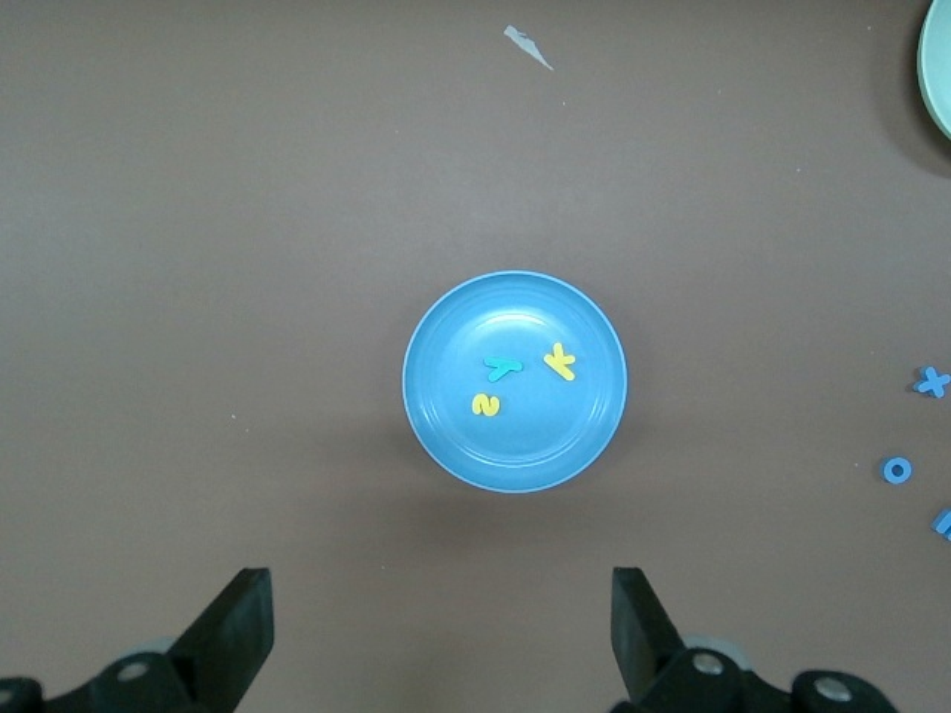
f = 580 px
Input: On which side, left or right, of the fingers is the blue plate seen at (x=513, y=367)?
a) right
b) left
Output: a
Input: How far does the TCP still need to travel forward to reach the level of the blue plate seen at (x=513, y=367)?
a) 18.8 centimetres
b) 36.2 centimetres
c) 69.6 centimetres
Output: b
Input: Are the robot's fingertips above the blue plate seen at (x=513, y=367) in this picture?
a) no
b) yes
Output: a
